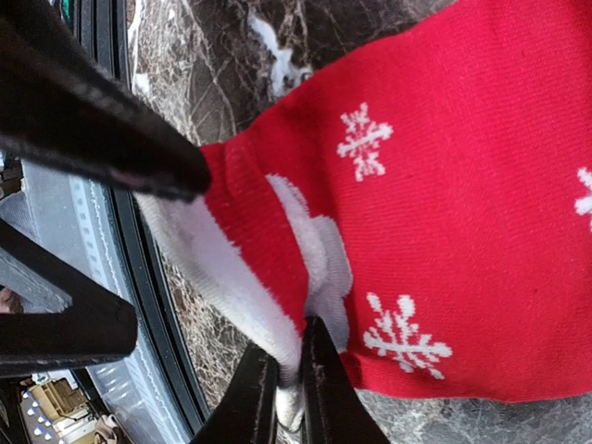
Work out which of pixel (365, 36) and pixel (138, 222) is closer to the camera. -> Pixel (365, 36) is nearer the lens.
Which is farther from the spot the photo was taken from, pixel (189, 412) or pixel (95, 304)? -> Pixel (189, 412), it's more distant.
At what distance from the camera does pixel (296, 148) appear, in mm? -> Estimated at 73 millimeters.
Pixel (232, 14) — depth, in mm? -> Roughly 79 millimeters from the viewpoint.
